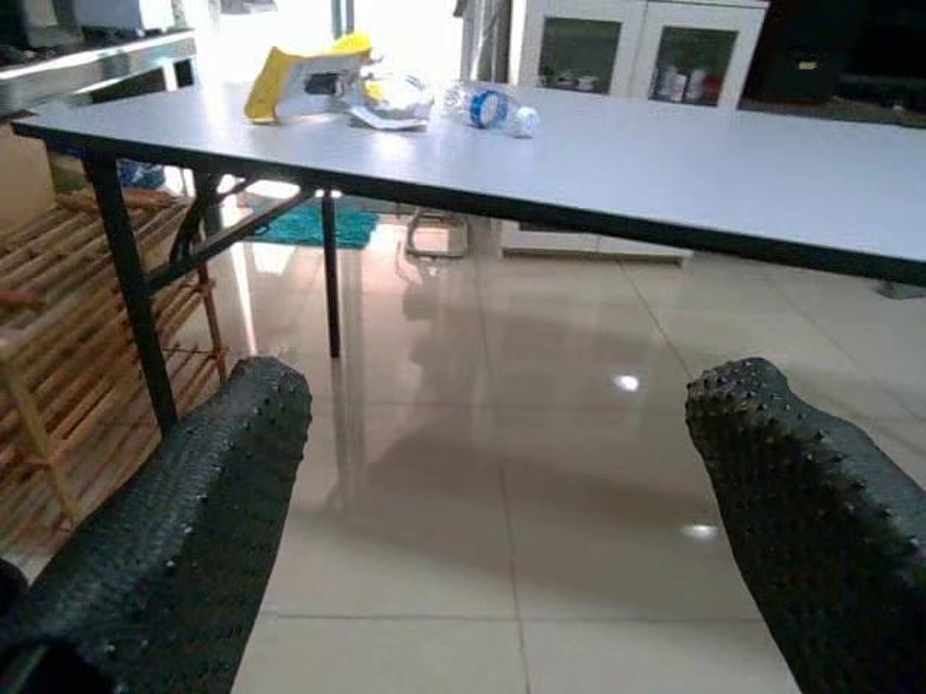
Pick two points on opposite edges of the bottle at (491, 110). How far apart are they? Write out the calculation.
Actual size ≈ 4.9 cm
Opposite edges: (484, 127), (500, 90)
Apparent size = sqrt((500 - 484)^2 + (127 - 90)^2) = 40 px
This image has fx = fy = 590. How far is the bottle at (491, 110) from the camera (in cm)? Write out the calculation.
Distance = focal length * actual size / apparent size = 590 * 4.9 / 40 = 72.3 cm
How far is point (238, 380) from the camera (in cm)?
9.3
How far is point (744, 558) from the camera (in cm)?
8.4
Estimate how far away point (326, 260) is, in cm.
132.4
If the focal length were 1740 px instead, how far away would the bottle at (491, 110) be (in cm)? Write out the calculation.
Distance = focal length * actual size / apparent size = 1740 * 4.9 / 40 = 213.2 cm
